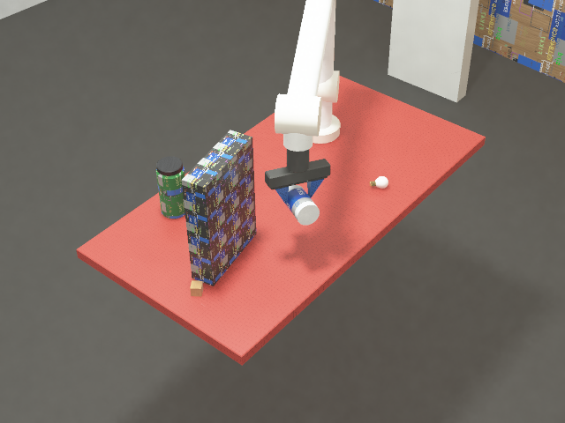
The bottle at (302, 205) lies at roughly 199 centimetres from the camera.
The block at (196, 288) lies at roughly 202 centimetres from the camera.
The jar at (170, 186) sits 216 centimetres from the camera.
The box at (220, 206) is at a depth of 197 centimetres.
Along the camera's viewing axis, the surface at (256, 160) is 241 centimetres out.
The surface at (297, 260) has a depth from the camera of 212 centimetres.
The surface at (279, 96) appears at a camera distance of 191 centimetres.
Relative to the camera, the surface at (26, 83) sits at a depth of 429 centimetres.
